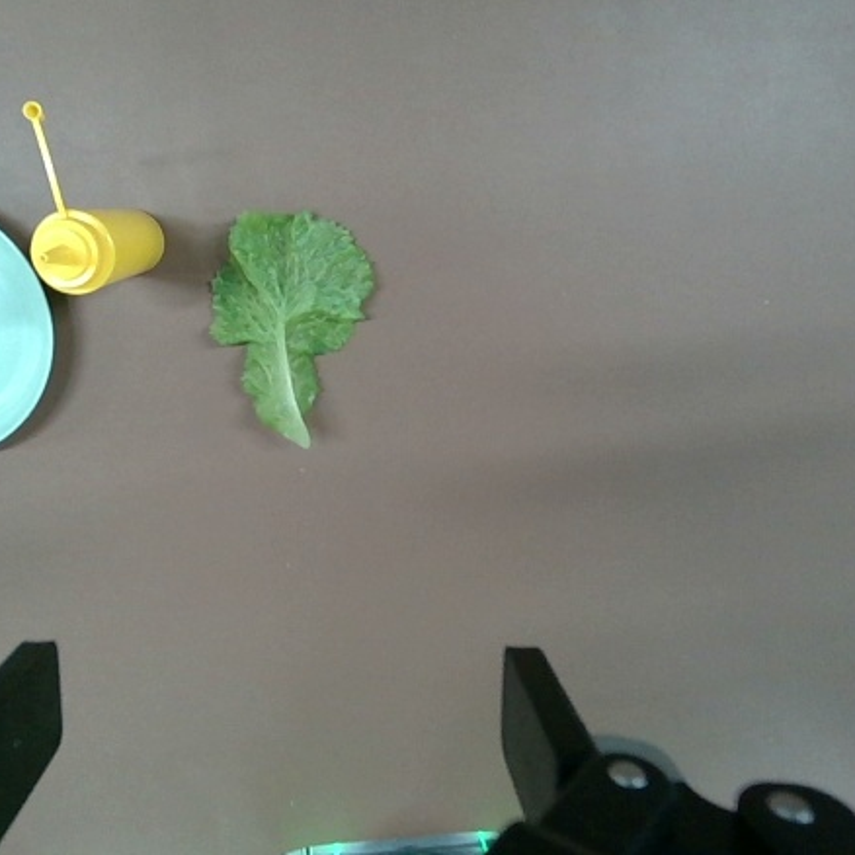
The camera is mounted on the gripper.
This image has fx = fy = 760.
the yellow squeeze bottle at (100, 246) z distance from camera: 42.1cm.
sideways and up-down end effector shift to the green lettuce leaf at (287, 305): 2.2cm to the left, 7.5cm up.
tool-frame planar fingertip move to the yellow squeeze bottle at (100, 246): 11.9cm to the left, 10.9cm up.
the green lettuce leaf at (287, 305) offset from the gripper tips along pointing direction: 40.0cm.
